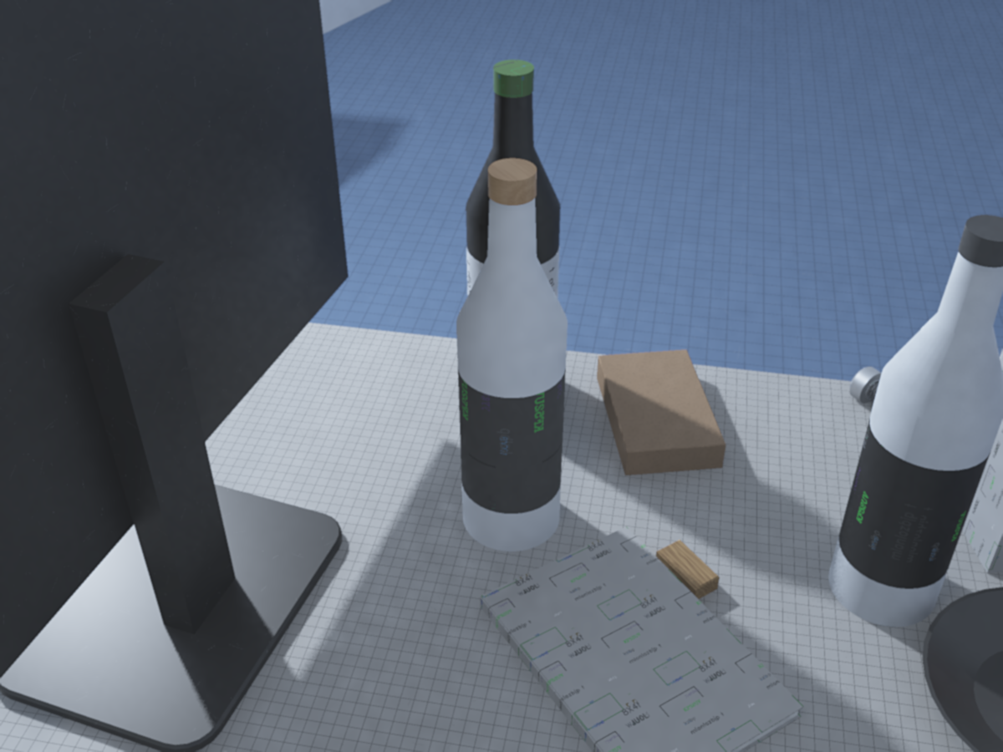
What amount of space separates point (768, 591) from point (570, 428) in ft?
0.748

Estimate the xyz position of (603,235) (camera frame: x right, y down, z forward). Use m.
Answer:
(0.250, -0.347, 2.695)

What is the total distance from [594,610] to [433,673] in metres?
0.121

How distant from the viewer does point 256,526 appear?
83.9cm

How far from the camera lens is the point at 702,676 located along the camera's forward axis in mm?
727

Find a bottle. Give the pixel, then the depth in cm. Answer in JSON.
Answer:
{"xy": [511, 377], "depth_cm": 72.9}

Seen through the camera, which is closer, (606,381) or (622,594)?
(622,594)

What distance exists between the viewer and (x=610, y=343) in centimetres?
233.7

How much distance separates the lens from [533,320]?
715 millimetres

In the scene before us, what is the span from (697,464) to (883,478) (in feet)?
0.683

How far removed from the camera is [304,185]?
83.0 centimetres

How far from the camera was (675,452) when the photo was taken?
0.887 m

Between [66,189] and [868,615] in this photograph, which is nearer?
[66,189]

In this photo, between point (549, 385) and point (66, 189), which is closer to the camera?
point (66, 189)

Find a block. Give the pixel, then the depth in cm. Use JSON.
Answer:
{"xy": [689, 568], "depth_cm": 79.7}

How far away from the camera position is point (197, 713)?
27.84 inches

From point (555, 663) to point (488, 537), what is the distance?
0.126 m

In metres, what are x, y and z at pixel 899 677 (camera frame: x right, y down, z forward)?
(0.269, 0.204, 0.740)

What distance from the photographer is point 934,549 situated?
2.383ft
